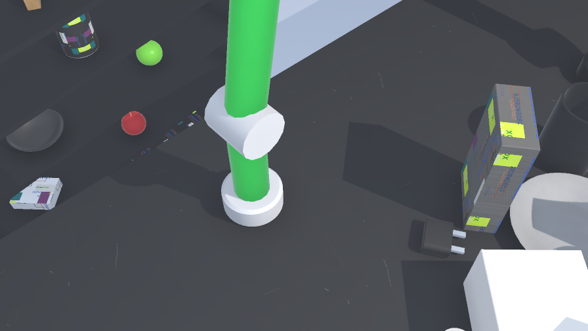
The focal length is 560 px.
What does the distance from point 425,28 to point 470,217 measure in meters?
0.385

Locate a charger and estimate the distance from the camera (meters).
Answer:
[440, 238], 0.654 meters

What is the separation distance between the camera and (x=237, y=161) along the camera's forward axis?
2.001 ft

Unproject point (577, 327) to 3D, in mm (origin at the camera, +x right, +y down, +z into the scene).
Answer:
(266, 152, 523)

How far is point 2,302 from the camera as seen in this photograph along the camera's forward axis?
0.627 m

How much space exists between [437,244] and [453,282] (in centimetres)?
4.5

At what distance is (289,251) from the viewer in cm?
66.5

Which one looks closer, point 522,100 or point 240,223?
point 522,100

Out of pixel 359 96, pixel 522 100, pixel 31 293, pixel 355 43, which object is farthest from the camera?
pixel 355 43

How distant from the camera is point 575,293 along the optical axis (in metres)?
0.544

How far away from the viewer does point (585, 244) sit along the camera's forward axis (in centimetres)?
66.3

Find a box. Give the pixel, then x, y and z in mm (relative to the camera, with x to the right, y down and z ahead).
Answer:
[499,157], at (209, -8, 569)

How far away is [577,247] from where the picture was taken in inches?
26.01

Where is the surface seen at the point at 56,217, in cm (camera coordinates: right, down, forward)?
(-29.6, 6.5, 69.5)

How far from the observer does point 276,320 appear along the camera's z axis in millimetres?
612

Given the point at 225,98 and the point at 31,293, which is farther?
the point at 31,293

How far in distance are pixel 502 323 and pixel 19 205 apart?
1.108m

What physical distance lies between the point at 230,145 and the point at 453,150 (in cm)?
32.9

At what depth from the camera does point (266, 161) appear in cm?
63.1
